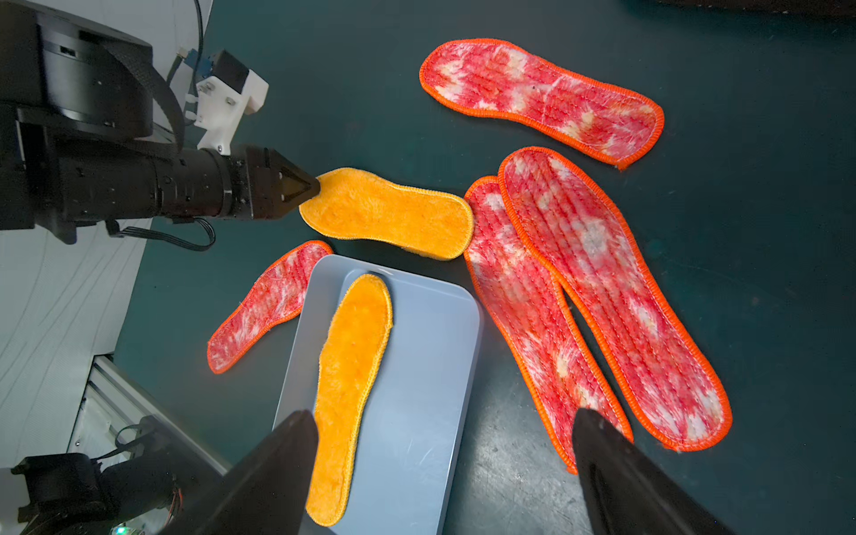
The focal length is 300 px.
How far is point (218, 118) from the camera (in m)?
0.266
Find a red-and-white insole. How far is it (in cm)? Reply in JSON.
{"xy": [569, 221], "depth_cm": 25.2}
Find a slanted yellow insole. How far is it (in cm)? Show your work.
Position in the image: (361, 207)
Endpoints: (381, 240), (393, 183)
Span in the image = sqrt((393 - 381)**2 + (240 - 183)**2) = 58 px
Physical span ~ 5.9 cm
Distance from the camera = focal length * physical span / span in the image = 300 * 5.9 / 58 = 30.5 cm
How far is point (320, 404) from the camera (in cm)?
31.5
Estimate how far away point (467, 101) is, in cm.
30.9
